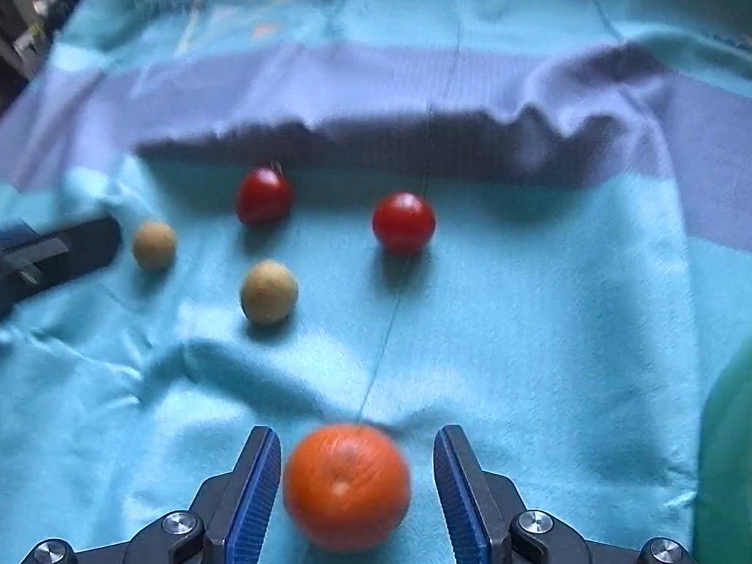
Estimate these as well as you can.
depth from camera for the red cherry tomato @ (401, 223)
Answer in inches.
Maybe 7.6 in.
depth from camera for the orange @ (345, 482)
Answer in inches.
Maybe 5.0 in.
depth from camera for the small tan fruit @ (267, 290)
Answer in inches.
Maybe 7.4 in.
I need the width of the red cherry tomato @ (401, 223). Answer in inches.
Looks like 1.1 in.
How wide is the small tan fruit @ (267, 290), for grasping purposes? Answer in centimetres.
The small tan fruit @ (267, 290): about 2.4 cm.
